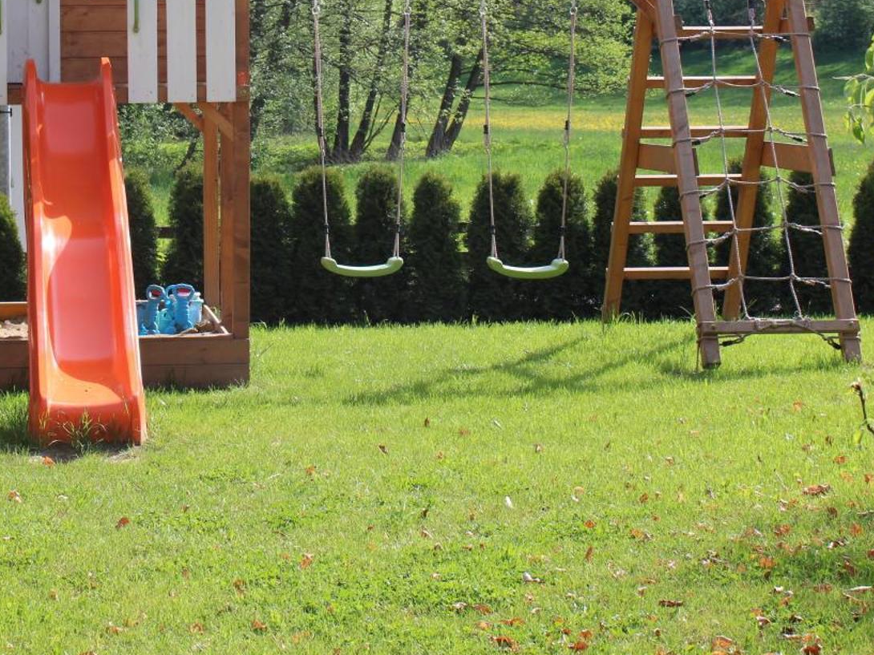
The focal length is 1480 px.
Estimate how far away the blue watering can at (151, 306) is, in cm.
1080.5
